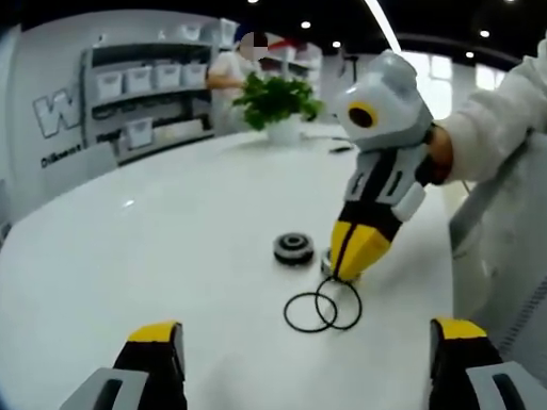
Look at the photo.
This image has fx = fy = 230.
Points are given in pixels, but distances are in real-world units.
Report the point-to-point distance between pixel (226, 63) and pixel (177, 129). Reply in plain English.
I get 117cm.

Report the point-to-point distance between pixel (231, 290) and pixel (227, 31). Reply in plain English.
I get 311cm.

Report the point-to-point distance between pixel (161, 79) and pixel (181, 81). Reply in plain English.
I get 25cm.

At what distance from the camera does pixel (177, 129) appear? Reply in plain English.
It's about 232cm away.

